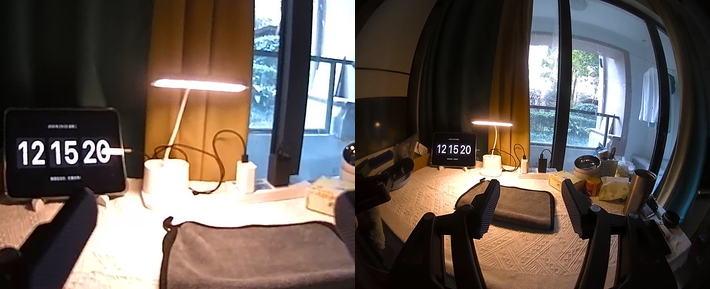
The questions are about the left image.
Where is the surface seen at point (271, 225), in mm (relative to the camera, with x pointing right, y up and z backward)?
(163, -147, -503)

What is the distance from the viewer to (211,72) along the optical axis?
1.990ft

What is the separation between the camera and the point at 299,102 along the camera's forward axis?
747 millimetres

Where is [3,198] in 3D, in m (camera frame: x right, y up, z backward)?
(-0.353, -0.117, -0.526)

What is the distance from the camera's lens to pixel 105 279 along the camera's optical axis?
1.199 ft

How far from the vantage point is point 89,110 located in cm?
60.8

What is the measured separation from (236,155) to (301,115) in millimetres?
248

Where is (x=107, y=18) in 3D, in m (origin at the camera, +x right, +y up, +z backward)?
(-0.149, 0.253, -0.565)

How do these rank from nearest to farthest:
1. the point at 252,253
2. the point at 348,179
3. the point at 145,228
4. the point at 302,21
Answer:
the point at 252,253, the point at 145,228, the point at 348,179, the point at 302,21

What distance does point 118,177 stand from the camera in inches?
23.79

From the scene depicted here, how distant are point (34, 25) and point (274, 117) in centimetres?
66.4

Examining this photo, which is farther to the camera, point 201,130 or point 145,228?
point 201,130

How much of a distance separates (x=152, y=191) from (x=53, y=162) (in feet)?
0.684

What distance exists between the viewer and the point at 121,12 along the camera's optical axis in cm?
58.1

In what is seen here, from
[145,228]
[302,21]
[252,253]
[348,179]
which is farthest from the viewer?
[302,21]

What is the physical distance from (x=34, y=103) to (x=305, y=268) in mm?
608

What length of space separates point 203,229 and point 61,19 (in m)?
0.491

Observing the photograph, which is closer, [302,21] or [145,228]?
[145,228]

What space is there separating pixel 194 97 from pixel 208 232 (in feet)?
0.939

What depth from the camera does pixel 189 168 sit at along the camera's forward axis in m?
0.684

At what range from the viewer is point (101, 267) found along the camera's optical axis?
38.8 cm

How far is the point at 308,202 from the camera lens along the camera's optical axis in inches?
22.11
